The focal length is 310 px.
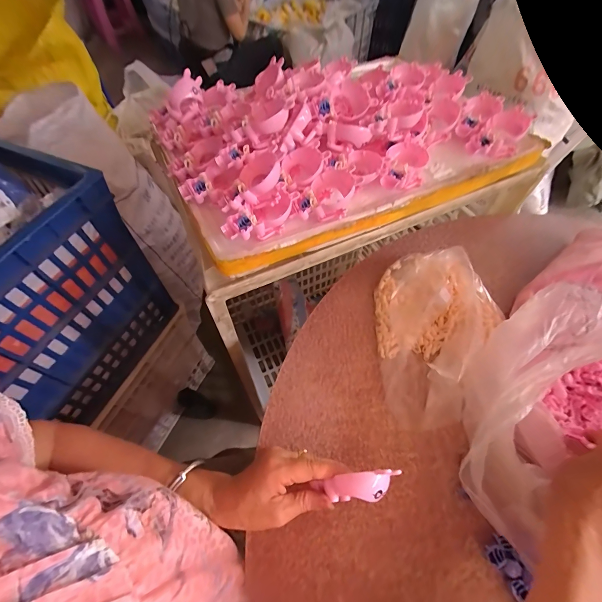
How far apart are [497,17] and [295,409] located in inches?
59.47

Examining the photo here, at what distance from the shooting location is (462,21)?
1.41m

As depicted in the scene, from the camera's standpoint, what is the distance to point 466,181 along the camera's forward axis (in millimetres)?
455

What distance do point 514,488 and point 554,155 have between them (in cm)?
165.2

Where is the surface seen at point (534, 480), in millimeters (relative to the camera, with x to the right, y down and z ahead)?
(242, 186, 318)

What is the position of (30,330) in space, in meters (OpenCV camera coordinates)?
(-0.447, 0.049, 0.506)

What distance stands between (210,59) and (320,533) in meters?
2.25

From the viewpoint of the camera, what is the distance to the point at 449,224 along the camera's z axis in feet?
1.92

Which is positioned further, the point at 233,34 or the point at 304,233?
the point at 233,34

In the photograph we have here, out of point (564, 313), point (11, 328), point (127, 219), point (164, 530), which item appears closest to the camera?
point (164, 530)

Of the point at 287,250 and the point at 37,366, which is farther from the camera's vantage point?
the point at 37,366

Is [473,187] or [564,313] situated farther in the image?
[473,187]

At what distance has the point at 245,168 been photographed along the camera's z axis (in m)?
0.41

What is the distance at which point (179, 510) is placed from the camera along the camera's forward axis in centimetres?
27.9

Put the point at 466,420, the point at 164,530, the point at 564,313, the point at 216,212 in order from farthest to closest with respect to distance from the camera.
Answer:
1. the point at 216,212
2. the point at 466,420
3. the point at 564,313
4. the point at 164,530

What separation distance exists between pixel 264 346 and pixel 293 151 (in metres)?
0.93

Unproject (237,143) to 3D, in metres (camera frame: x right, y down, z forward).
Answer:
(-0.086, -0.214, 0.416)

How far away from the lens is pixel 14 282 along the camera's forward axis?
449 millimetres

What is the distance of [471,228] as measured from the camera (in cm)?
58.4

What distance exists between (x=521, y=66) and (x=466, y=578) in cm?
149.8

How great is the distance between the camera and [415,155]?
46.3 cm

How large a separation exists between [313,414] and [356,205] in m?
0.30

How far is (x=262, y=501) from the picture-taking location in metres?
0.30
